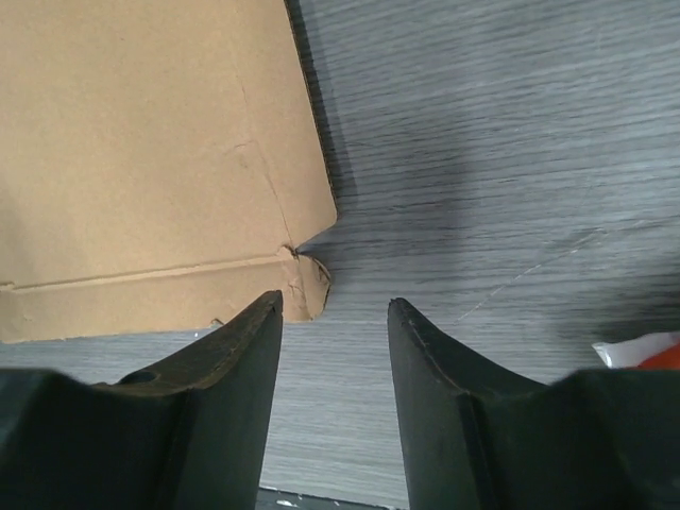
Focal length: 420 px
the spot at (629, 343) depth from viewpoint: 143 mm
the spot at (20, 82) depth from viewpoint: 180 mm
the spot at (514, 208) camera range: 140 mm
